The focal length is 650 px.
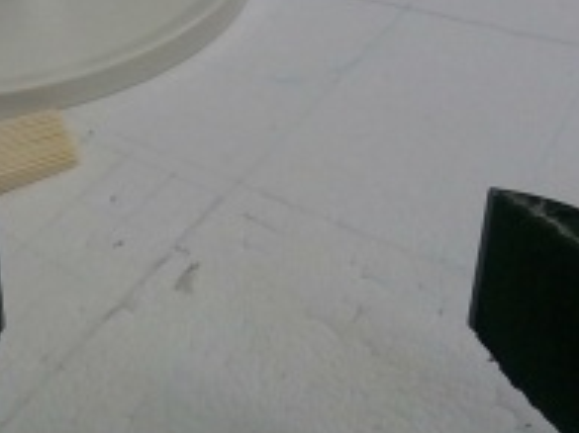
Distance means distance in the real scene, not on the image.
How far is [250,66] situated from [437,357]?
13.7 cm

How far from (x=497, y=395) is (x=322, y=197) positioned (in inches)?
2.85

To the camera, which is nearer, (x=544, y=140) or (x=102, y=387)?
(x=102, y=387)

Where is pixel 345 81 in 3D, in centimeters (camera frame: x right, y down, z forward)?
(1.9, -4.9, 24.0)

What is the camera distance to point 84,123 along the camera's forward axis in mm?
225

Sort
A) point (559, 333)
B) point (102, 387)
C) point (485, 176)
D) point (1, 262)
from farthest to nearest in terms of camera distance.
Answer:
point (485, 176), point (1, 262), point (102, 387), point (559, 333)

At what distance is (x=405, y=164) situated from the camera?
206 mm

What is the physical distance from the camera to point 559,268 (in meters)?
0.088

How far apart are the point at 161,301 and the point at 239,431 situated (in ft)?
0.137

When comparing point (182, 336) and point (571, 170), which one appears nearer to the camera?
point (182, 336)

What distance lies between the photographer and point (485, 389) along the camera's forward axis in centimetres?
15.2

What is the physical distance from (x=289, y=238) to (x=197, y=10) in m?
0.124

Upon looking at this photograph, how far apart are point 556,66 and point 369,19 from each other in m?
0.071

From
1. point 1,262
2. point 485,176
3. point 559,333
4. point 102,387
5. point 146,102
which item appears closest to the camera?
point 559,333

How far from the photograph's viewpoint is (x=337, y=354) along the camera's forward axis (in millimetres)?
158

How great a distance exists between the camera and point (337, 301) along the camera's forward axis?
16.9cm

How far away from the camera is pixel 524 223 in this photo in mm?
94

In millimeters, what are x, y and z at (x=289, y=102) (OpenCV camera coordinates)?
(-1, -40, 231)

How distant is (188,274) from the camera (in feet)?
0.573

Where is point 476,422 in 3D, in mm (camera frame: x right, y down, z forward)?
(38, 44, 146)

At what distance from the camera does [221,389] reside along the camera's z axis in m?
0.150

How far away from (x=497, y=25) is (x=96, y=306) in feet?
0.619
